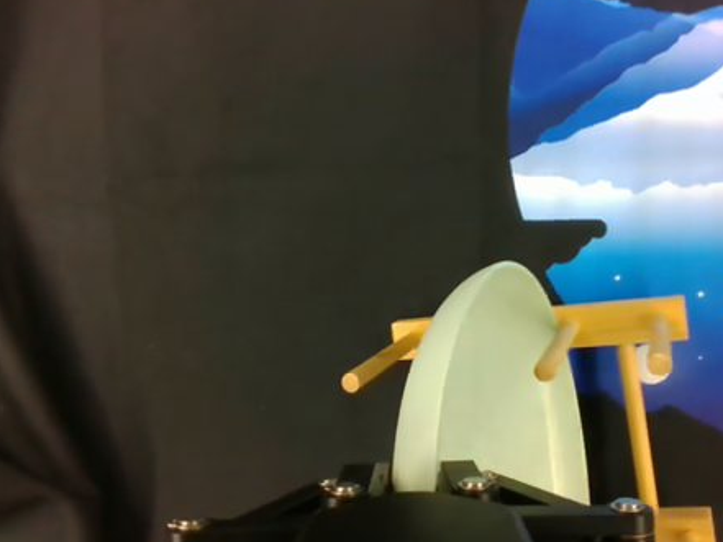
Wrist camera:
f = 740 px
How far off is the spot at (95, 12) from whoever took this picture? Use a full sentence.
Along the camera's viewing axis, the spot at (95, 12) is 0.464 m out.
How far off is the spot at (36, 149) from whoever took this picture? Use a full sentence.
Along the camera's viewing axis, the spot at (36, 149) is 0.483 m out.
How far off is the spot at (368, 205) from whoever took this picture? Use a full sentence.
Along the camera's viewing axis, the spot at (368, 205) is 0.427 m out.
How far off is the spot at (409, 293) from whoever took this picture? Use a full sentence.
Along the camera's viewing axis, the spot at (409, 293) is 0.424 m out.
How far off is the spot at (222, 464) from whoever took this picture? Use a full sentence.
Along the camera's viewing axis, the spot at (222, 464) is 0.467 m out.
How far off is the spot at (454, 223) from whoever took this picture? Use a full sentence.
Along the camera's viewing axis, the spot at (454, 223) is 0.414 m out.
